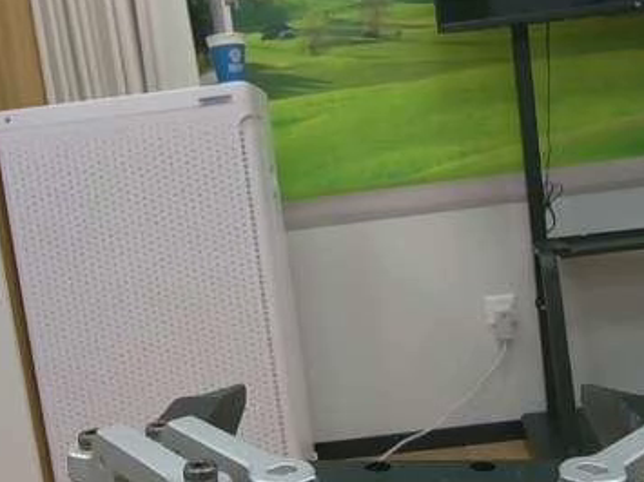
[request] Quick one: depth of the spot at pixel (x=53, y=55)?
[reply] 1.86 m.
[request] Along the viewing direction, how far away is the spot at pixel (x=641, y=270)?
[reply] 1.97 m.
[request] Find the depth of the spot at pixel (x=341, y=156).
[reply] 1.99 m.
